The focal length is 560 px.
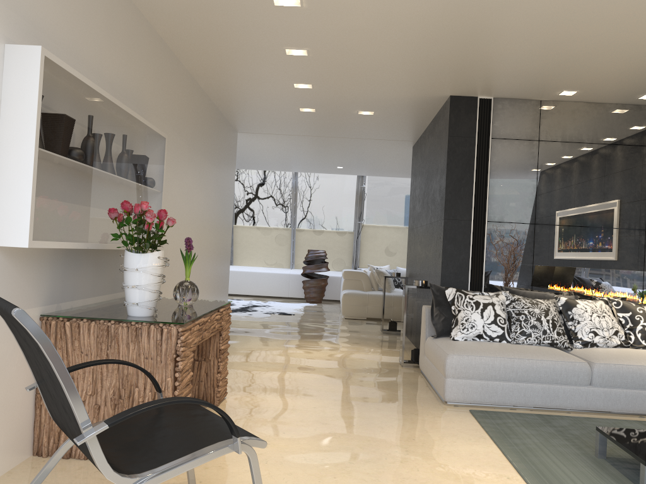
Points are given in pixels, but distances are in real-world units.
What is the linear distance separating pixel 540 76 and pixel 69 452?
4799mm

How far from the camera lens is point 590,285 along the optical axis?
229 inches

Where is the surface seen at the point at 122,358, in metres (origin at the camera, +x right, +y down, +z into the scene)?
(-1.07, 0.62, 2.97)

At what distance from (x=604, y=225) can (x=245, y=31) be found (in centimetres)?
409

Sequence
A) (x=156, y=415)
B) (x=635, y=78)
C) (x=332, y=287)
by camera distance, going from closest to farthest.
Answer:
(x=156, y=415) < (x=635, y=78) < (x=332, y=287)

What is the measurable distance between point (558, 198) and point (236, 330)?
457 centimetres

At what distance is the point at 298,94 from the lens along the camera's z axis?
617 cm

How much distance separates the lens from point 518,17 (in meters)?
3.94

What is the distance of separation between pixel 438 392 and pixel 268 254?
31.2 feet

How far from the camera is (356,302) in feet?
32.9

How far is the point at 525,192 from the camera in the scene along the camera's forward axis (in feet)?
19.2

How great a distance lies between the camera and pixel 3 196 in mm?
2535

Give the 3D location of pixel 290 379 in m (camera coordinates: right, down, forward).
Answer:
(-0.29, 1.25, 5.08)

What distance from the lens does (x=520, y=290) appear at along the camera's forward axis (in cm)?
547

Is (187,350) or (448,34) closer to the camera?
(187,350)

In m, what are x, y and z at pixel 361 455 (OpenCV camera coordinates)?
(0.22, 1.24, 3.26)

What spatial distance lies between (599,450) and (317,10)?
136 inches

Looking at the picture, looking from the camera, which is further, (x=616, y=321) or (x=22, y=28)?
(x=616, y=321)

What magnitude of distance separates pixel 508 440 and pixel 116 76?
3575 millimetres

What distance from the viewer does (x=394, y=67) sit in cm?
512

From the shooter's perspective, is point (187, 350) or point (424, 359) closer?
point (187, 350)

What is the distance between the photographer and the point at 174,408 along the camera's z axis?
246 cm

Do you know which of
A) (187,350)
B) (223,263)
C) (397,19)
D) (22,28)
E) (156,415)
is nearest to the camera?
(156,415)
